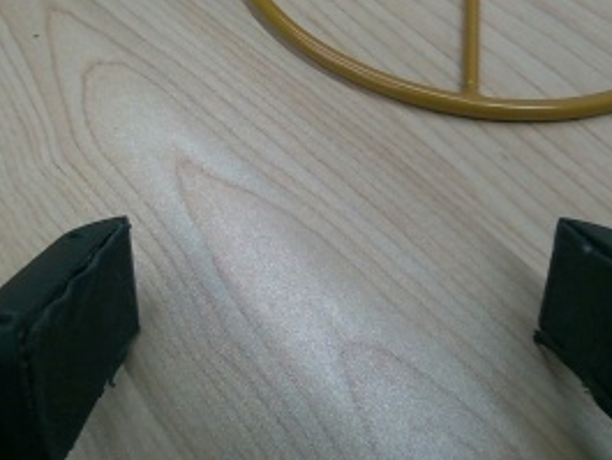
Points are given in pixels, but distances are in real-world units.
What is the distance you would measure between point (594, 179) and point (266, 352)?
0.085 m

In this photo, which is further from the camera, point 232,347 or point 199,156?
point 199,156

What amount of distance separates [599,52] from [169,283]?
0.128 metres

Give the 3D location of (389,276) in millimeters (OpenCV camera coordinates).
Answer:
(18, 10, 107)

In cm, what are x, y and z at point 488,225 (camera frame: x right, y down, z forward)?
(4.1, -0.1, 11.3)

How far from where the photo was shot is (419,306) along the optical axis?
0.342 feet

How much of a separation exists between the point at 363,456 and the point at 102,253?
0.058m

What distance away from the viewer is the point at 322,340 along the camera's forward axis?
10.1 cm

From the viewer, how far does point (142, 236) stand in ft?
0.368

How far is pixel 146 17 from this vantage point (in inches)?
5.66

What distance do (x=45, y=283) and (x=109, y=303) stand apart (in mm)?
13

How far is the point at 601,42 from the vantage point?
138mm

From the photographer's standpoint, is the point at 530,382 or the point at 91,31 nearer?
the point at 530,382

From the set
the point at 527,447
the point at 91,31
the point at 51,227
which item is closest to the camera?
the point at 527,447

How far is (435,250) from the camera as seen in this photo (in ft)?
0.361

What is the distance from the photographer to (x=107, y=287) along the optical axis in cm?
7.7

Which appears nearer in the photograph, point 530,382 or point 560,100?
point 530,382

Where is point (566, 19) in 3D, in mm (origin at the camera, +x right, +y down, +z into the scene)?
(74, -60, 142)

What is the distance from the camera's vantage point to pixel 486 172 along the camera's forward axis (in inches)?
4.67

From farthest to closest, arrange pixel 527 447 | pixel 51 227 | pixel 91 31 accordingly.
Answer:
1. pixel 91 31
2. pixel 51 227
3. pixel 527 447

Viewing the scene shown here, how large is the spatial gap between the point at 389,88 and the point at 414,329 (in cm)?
6.1

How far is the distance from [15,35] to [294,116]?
0.089 metres

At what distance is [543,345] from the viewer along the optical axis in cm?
10.1
